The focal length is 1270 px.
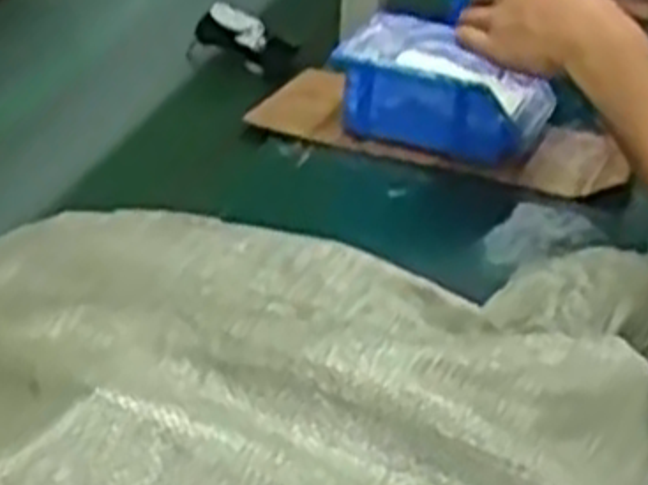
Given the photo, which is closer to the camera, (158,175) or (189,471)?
(189,471)

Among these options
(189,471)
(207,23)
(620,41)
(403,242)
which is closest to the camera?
(189,471)

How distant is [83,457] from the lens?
532 millimetres

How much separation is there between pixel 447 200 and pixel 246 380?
1.422 ft

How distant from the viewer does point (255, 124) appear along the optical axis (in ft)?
3.469

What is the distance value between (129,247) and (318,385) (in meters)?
0.183

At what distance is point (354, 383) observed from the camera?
579 millimetres

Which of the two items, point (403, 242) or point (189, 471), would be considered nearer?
point (189, 471)

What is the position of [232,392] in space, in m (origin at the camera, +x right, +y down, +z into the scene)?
(-0.042, 0.069, 0.582)

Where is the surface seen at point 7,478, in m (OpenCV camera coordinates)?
(-0.128, 0.096, 0.521)

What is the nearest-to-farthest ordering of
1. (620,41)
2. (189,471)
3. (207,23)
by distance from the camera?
1. (189,471)
2. (620,41)
3. (207,23)

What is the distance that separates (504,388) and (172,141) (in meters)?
0.545

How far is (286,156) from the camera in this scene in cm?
104.0

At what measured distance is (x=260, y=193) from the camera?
1.006 metres

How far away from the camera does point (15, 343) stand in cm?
59.1

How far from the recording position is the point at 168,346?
0.600 meters

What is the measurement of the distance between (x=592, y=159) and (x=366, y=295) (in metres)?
0.350

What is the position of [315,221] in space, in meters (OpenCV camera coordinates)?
(-0.007, -0.016, 0.978)

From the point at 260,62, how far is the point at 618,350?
1.942ft

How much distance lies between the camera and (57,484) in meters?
0.526

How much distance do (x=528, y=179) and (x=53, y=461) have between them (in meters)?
0.588

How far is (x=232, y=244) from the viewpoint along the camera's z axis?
72.8cm
